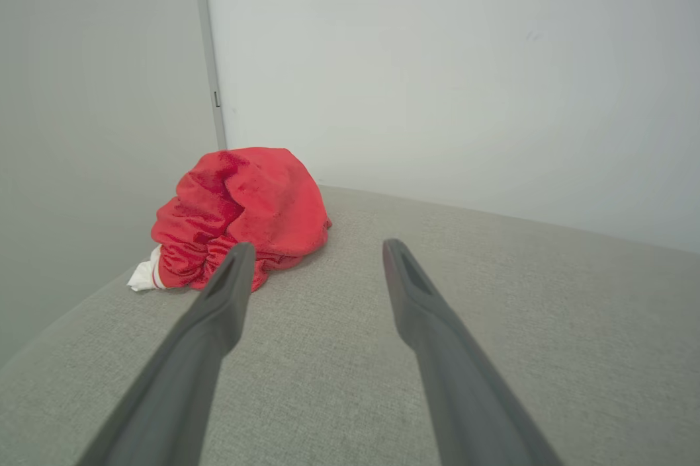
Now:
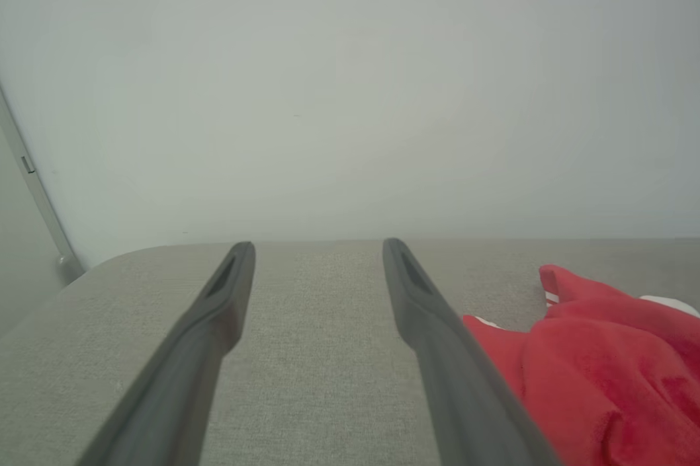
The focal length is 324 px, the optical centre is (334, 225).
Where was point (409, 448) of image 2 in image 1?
[558, 359]
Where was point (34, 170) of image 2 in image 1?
[220, 105]
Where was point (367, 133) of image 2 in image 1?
[525, 115]
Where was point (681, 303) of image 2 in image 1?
out of view
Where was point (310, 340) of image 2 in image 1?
[465, 270]
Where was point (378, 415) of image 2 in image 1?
[530, 332]
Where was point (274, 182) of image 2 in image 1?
[418, 148]
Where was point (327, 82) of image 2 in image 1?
[498, 60]
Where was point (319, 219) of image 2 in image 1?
[451, 190]
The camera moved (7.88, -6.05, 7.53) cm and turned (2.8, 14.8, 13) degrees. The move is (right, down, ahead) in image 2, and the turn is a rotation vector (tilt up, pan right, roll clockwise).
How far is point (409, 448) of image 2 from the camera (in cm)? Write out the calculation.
Match in image 1: (558, 359)
Lens distortion: small
Without the rotation = (558, 359) rotated by (-2.8, -14.8, -13) degrees = (476, 319)
Parallax in y = 319 − 448 = -129 px
Pixels from centre = 319 − 225 = 94 px
Depth = (focal length × move down − pixels from centre × move ahead) / parallax = (324 × (-6.05) − 94 × 7.53) / (-129) = (-1960.2 − 707.82) / (-129) = -2668.02 / (-129) = 20.7 cm
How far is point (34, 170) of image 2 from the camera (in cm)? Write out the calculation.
Match in image 1: (220, 105)
Lens distortion: too large to triangulate
Depth ≈ 64.6 cm
